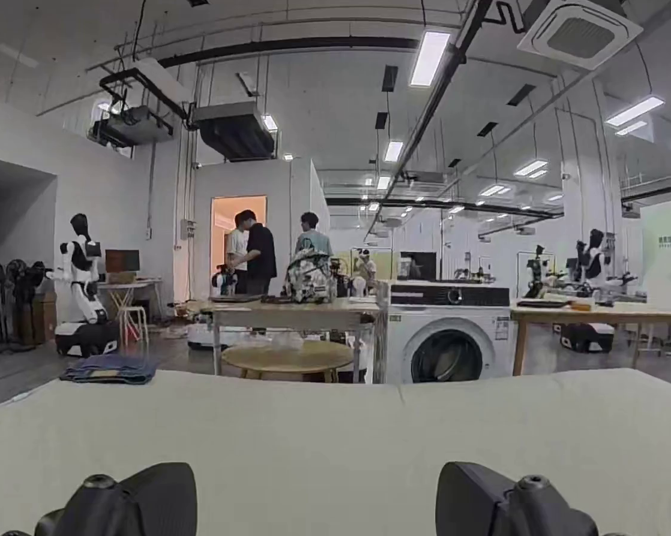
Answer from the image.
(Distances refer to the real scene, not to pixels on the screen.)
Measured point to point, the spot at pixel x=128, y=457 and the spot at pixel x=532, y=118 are 26 ft apart.
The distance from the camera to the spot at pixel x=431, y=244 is 27 ft.
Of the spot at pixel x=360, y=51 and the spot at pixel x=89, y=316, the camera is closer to the spot at pixel x=89, y=316.
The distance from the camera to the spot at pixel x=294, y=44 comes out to 12 ft.
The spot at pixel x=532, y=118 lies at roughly 20 ft from the camera.
